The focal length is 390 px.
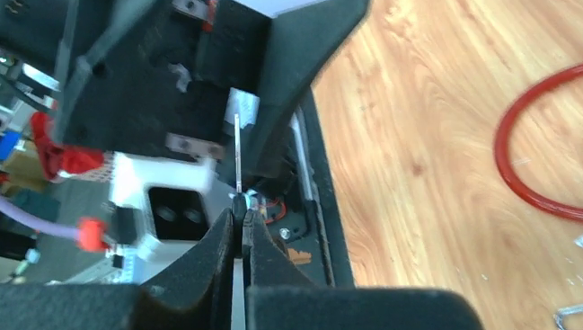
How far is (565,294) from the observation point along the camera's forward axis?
0.351 m

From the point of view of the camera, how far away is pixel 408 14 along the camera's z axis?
59.9 centimetres

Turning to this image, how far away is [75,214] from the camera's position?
3260mm

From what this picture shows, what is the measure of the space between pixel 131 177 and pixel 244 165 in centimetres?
6.8

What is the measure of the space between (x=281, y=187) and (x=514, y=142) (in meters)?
0.305

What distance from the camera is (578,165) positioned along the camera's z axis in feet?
1.264

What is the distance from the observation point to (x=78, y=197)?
11.062 ft

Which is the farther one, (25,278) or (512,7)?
(25,278)

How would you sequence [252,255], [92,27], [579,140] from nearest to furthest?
[252,255] < [92,27] < [579,140]

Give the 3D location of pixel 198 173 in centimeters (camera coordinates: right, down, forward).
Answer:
(-6.1, 0.6, 24.7)

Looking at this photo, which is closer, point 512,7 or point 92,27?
point 92,27

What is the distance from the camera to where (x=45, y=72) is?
240 mm

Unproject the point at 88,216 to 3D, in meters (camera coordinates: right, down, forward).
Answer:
(-1.685, 0.425, 3.058)

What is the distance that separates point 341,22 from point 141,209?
0.491ft

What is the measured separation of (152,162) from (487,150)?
36.9 cm

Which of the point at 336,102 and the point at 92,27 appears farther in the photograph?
the point at 336,102

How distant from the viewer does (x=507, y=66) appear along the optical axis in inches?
18.47

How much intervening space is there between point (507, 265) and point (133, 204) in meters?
0.351

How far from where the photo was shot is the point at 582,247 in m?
0.358

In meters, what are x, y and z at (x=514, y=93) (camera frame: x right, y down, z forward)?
(0.247, -0.080, 0.451)

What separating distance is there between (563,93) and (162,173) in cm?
41.1

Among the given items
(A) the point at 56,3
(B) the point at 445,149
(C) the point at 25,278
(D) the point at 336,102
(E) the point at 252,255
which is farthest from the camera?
(C) the point at 25,278

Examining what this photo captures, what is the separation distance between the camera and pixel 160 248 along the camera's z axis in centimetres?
21.0
